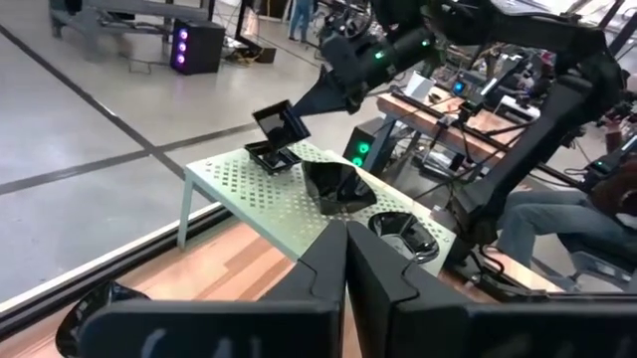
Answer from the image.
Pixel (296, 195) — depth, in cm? roughly 43.5 cm
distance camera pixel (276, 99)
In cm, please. roughly 371.7 cm
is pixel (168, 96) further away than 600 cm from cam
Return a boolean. false
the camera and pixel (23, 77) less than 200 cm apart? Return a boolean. false
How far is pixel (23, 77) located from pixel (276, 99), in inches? roughly 85.5 in
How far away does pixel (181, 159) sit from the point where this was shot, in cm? roughly 218.9 cm
